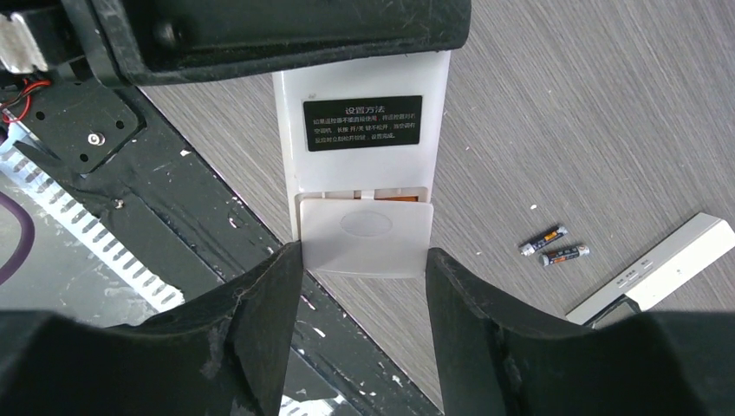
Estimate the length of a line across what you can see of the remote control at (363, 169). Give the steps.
Actual size ≈ 5.1 cm
Opposite edges: (285, 176), (435, 163)
Size in the image = √((435 - 285)² + (176 - 163)²) = 151 px
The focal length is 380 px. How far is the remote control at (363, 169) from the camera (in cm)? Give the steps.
Distance = focal length × actual size / size in the image = 380 × 5.1 / 151 = 12.8 cm
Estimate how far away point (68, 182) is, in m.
0.296
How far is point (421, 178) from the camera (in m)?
0.131
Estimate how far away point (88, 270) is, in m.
0.320
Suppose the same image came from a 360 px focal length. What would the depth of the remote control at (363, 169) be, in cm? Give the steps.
Distance = focal length × actual size / size in the image = 360 × 5.1 / 151 = 12.2 cm
